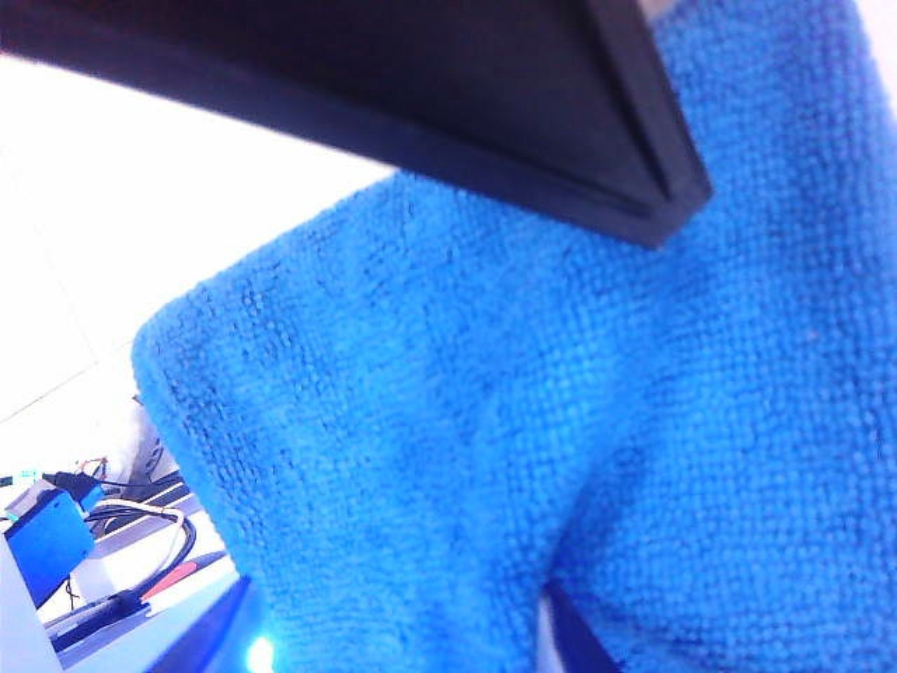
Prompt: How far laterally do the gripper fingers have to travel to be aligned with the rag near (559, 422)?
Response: About 2.4 centimeters right.

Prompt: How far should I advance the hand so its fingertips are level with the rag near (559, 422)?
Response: Approx. 1.3 centimeters.

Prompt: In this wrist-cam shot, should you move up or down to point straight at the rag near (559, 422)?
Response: Camera frame says up.

